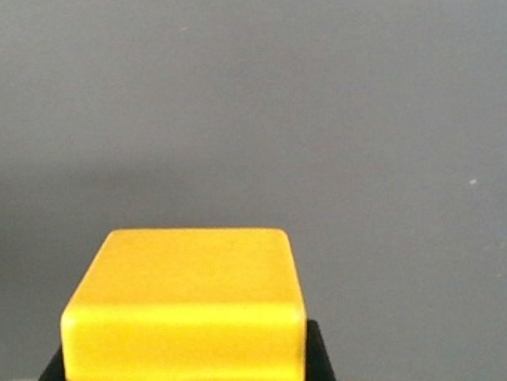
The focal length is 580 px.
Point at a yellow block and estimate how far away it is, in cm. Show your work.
Location: (183, 326)
Opposite edges: (65, 368), (303, 368)
Apparent size = 303 − 65 = 238 px
True size ≈ 4.9 cm
Distance from the camera = focal length × true size ÷ apparent size = 580 × 4.9 ÷ 238 = 11.9 cm
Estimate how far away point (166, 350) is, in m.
0.12
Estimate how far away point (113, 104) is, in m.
0.56
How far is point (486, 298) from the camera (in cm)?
57.9
